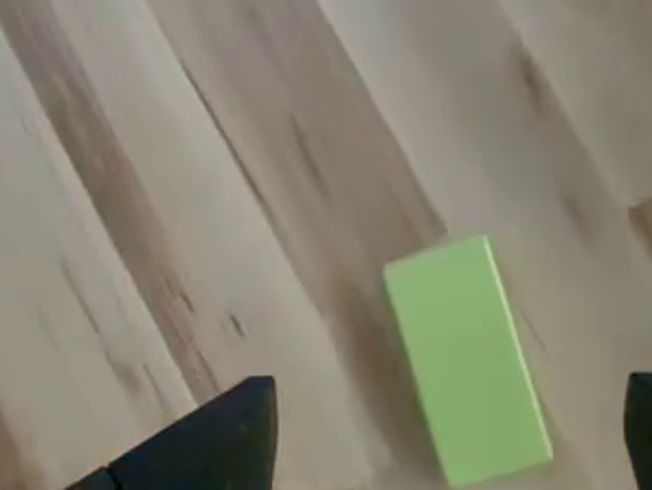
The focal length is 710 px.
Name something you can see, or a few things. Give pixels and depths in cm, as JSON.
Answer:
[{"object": "yellow-green bar", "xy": [466, 365], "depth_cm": 18.2}]

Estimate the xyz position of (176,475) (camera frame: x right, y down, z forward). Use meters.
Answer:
(-0.015, 0.024, 0.073)

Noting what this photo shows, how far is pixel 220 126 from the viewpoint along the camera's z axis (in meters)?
0.216

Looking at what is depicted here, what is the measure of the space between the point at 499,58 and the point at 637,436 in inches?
5.17

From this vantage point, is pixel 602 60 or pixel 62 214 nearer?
pixel 602 60

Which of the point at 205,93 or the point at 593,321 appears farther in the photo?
the point at 205,93

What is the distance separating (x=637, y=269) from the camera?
0.618 feet

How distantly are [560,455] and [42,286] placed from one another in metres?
0.162

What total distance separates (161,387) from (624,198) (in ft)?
0.473

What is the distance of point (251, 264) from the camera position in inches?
8.33

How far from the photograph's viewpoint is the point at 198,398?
8.36 inches

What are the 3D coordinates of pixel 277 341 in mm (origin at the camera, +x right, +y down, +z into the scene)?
(-14, 28, 208)

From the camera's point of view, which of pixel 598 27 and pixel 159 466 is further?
pixel 598 27

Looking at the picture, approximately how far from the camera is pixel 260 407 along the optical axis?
0.311 feet

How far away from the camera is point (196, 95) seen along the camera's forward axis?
0.716ft

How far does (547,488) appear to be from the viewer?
0.190 metres

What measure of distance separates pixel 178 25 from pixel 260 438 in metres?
0.159

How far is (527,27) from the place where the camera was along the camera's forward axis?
199 mm
